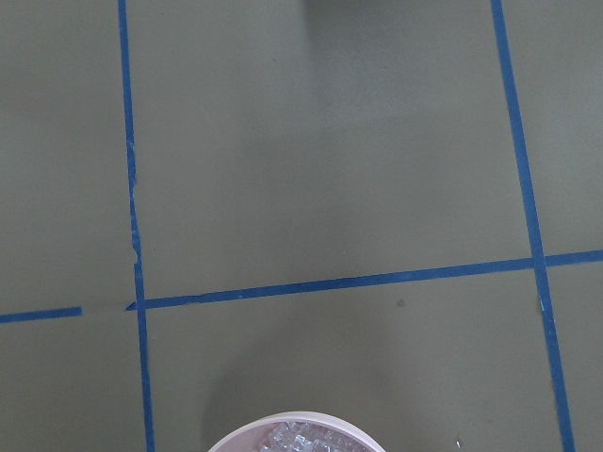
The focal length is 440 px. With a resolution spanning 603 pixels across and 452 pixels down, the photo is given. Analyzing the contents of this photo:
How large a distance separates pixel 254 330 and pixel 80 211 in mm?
245

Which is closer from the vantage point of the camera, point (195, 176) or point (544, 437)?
point (544, 437)

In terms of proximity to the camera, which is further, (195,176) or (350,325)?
(195,176)

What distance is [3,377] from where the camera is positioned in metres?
0.499

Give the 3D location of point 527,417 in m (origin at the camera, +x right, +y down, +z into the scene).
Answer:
(0.204, 0.175, 0.394)

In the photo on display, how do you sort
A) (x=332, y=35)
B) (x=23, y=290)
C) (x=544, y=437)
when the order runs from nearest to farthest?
(x=544, y=437) < (x=332, y=35) < (x=23, y=290)

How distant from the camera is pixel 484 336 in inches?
16.02

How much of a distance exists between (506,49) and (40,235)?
0.541m

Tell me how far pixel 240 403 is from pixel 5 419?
28.4 centimetres

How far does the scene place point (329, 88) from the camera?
45.4 centimetres

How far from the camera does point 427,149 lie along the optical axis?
16.96 inches

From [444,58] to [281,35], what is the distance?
172 millimetres

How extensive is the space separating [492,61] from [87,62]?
0.449 m

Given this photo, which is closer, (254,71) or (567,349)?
(567,349)

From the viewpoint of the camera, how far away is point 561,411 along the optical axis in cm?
39.0

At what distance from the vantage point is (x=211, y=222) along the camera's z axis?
46.7cm

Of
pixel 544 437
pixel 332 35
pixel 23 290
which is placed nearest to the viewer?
pixel 544 437

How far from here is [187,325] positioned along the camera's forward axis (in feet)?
1.518

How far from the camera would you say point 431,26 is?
0.440 metres

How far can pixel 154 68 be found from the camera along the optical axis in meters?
0.494

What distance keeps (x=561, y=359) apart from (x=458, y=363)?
0.089 m

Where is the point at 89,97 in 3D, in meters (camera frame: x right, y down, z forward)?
(-0.249, -0.148, 0.508)

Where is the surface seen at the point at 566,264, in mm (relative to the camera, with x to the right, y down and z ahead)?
(242, 36, 399)
